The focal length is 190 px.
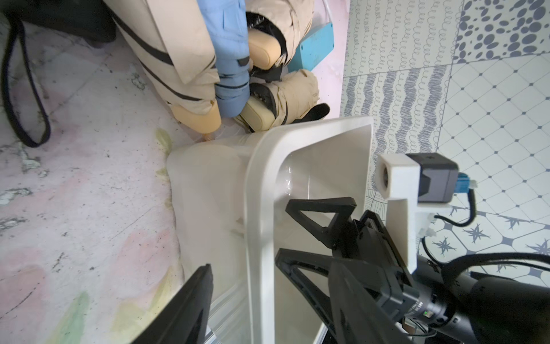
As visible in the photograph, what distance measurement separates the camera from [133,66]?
0.165 m

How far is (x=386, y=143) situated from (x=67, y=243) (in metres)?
0.719

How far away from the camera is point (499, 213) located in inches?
19.29

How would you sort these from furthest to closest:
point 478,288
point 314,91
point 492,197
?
point 492,197 → point 314,91 → point 478,288

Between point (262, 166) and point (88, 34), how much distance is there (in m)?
0.140

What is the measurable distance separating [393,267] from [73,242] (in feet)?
0.816

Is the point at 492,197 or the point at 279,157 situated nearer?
the point at 279,157

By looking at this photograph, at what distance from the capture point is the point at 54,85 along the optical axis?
131mm

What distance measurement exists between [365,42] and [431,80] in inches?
8.78

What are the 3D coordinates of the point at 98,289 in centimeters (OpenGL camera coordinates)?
(-14.8, -9.8, -16.6)

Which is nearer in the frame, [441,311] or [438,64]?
[441,311]

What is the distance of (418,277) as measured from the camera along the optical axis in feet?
0.558

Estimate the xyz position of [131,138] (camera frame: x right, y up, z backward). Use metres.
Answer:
(-0.123, 0.024, -0.171)

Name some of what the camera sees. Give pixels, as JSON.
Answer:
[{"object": "black cylindrical housing", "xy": [417, 310]}]

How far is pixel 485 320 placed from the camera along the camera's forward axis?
0.142 meters

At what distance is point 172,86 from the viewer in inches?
5.51

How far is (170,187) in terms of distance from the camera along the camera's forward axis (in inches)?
8.03

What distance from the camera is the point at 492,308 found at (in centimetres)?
14.1
